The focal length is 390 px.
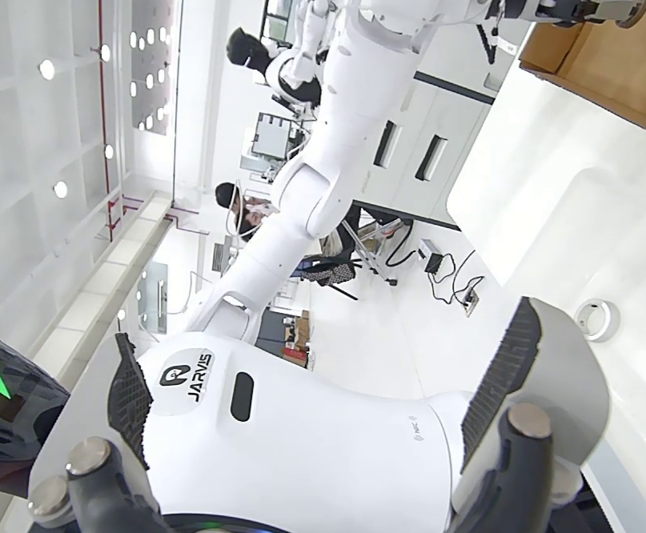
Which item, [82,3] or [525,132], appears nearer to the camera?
[525,132]

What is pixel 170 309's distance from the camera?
18.509ft

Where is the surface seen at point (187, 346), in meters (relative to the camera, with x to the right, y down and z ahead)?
(-0.168, 0.095, 0.457)

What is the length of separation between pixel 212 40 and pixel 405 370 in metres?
4.818

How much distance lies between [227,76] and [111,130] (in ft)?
5.651

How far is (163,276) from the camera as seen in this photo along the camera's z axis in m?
5.746

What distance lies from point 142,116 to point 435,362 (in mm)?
5435

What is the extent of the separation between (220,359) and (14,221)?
480.8 cm

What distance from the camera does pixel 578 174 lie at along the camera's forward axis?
1.688ft

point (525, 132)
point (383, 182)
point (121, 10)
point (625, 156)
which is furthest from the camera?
point (121, 10)

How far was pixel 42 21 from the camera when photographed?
12.838 feet

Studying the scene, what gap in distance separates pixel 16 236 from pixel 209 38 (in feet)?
10.835

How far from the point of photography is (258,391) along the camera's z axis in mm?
433

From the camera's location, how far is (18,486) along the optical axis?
1.382 ft

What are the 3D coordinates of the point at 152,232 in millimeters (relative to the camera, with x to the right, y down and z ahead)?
(-2562, -494, 5774)

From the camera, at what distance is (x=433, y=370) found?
86.72 inches

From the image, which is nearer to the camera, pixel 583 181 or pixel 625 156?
pixel 625 156

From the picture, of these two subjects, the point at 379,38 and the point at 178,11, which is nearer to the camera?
the point at 379,38

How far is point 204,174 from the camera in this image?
5.968 metres

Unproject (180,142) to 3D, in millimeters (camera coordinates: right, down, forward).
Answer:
(-2119, -1782, 5815)

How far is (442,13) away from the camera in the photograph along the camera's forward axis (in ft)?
1.437

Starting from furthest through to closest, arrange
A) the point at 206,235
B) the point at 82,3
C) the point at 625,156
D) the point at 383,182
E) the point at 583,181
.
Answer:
the point at 206,235 > the point at 82,3 > the point at 383,182 > the point at 583,181 > the point at 625,156

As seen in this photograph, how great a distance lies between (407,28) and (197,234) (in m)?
5.954
